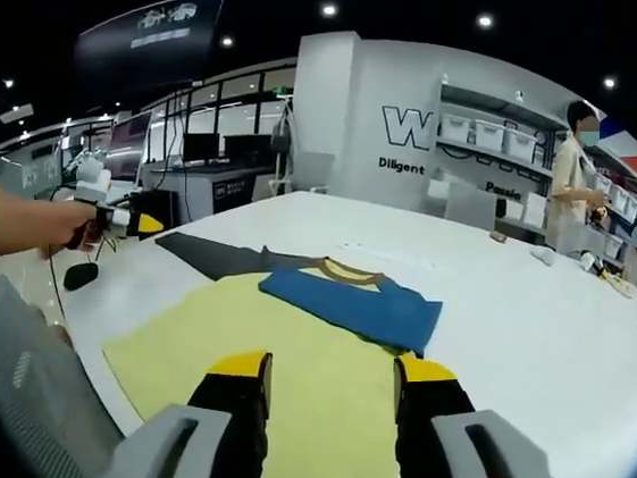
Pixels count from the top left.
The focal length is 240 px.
Operator: what is distance of the spot at (316, 201) to the camera
A rough figure will do. Spell it out.
Robot: one hundred six centimetres
Operator: For the log: distance between the spot at (392, 201) and the blue panel near (363, 304)? A rough figure will do. Spell it out.
Robot: two hundred forty-eight centimetres
Operator: Tell me if the white table near (518, 338) is nearer to the camera than 60 centimetres. (yes/no)
Robot: yes
Operator: what depth is the yellow garment near (257, 338) at
A rough figure will do. Spell it out.
Robot: twenty-eight centimetres
Operator: The blue panel near (363, 304) closer than 30 centimetres to the lens? (yes/no)
Robot: no
